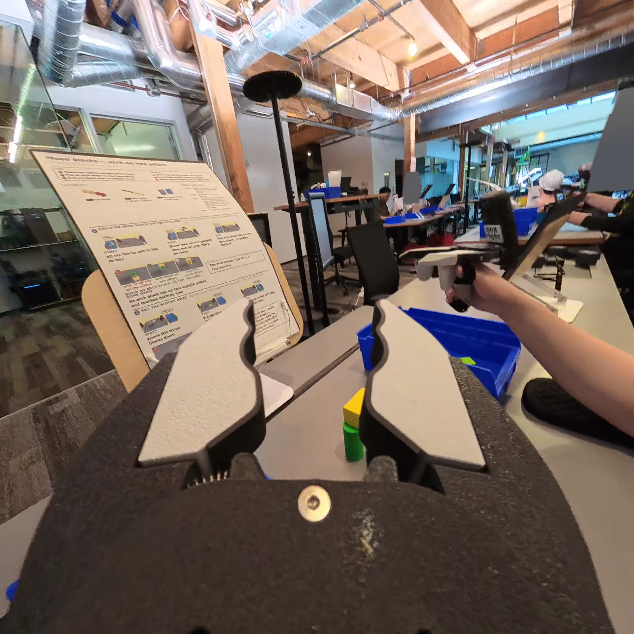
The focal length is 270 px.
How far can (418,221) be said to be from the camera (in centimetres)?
419.7

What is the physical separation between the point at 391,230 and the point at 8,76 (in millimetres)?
4577

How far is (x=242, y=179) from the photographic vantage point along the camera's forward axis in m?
2.926

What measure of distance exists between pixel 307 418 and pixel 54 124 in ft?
13.523

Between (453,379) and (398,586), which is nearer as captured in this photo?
(398,586)

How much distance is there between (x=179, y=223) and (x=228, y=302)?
0.160 m

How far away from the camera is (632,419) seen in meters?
0.386

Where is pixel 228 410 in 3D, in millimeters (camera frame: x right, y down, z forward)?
(-24, 25, 71)

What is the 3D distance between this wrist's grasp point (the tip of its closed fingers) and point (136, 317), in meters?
0.356

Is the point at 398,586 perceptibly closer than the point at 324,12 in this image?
Yes

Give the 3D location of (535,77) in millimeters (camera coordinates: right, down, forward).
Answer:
(3626, -3982, 4415)

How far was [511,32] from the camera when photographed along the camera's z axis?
4.218 meters

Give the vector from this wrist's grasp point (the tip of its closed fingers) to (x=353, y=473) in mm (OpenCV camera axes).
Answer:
(58, 250, 268)

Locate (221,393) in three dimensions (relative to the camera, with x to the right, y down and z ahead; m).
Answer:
(-0.027, 0.022, 0.076)

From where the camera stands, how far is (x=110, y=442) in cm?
6.3

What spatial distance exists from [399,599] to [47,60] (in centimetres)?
369.3

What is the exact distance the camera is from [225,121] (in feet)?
8.865

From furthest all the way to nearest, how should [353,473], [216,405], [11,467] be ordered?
[11,467] > [353,473] > [216,405]

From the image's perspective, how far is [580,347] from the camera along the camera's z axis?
0.415 m

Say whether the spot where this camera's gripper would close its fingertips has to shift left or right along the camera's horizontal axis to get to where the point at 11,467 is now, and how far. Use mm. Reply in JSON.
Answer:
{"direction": "left", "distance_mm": 1693}

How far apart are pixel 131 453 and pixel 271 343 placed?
47.0cm

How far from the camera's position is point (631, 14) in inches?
134.61

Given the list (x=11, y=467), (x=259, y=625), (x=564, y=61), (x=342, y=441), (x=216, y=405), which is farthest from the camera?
(x=564, y=61)

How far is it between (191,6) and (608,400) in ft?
11.383

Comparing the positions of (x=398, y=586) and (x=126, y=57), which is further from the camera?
(x=126, y=57)

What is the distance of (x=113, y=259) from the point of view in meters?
0.384

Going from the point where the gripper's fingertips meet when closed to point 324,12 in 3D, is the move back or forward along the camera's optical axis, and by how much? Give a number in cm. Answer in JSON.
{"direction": "forward", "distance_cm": 208.8}
